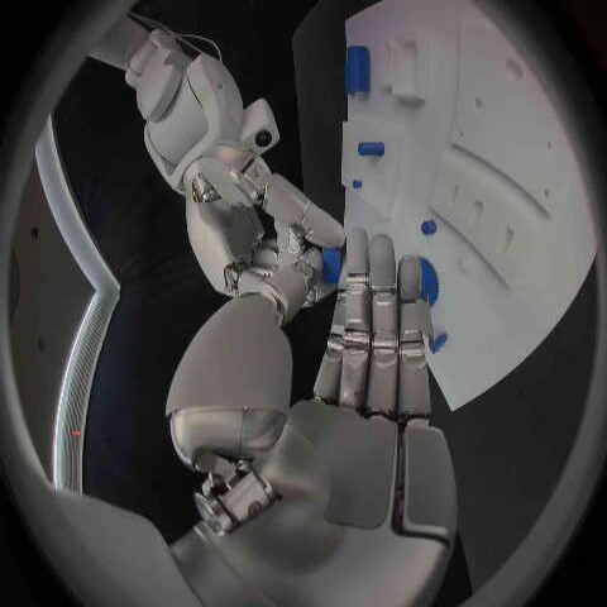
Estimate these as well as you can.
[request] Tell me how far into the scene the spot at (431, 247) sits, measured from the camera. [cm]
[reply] ~18.0 cm
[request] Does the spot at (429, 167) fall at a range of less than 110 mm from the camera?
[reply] no
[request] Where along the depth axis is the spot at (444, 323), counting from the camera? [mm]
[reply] ~183 mm
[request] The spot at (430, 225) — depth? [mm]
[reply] ~163 mm
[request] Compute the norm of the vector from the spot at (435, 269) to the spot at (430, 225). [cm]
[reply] ~4.7 cm
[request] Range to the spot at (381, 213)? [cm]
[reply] ~25.3 cm
